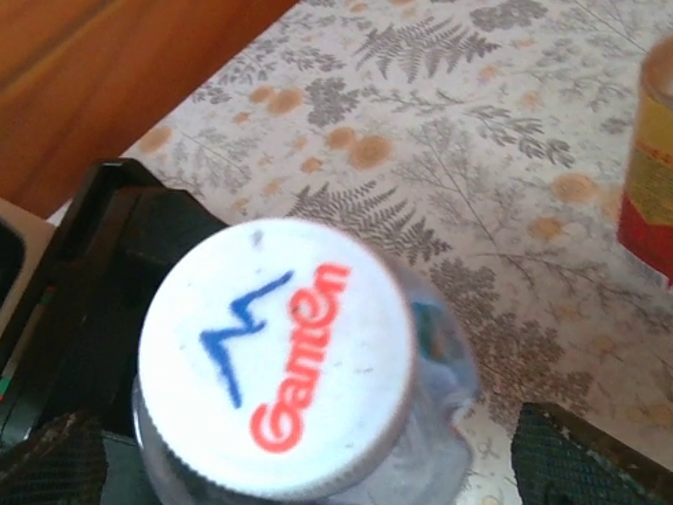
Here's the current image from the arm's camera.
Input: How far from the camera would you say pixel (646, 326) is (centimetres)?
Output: About 32.0 centimetres
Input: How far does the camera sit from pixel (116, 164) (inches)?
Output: About 5.7 inches
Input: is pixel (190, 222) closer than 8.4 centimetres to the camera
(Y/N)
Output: N
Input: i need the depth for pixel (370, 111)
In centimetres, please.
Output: About 52.1 centimetres
